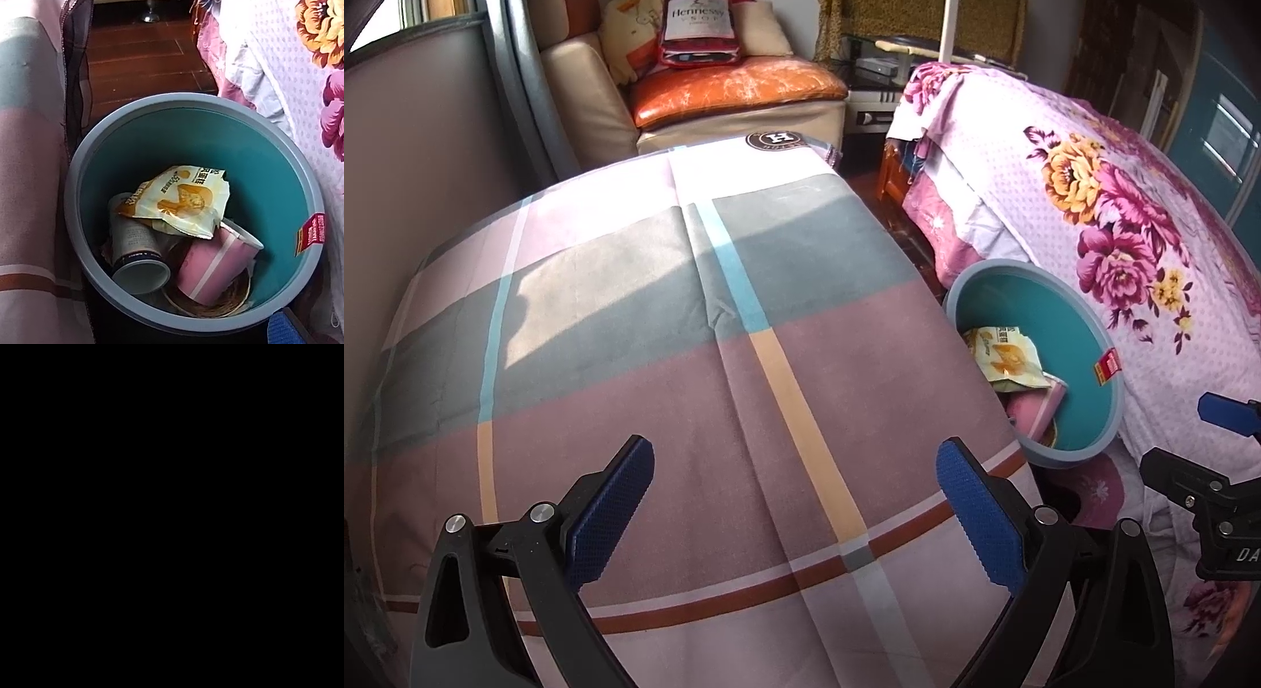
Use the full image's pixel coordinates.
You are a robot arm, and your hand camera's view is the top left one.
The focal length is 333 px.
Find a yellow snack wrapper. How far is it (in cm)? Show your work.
Location: (178, 197)
Endpoints: (136, 191), (225, 206)
Size in pixels = sqrt((225 - 136)^2 + (206 - 191)^2) = 90 px
True size: about 9.5 cm
Depth = focal length * true size / size in pixels = 333 * 9.5 / 90 = 35.1 cm
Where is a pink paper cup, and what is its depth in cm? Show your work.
Location: (213, 264)
Endpoints: (190, 245), (235, 277)
Size in pixels = sqrt((235 - 190)^2 + (277 - 245)^2) = 55 px
True size: about 5.8 cm
Depth = focal length * true size / size in pixels = 333 * 5.8 / 55 = 35.1 cm
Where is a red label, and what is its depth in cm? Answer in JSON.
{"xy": [312, 232], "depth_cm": 26.7}
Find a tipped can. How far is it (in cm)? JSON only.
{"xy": [138, 252], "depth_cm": 31.9}
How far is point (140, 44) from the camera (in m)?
1.028
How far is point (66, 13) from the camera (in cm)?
40.7
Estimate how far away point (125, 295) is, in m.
0.241
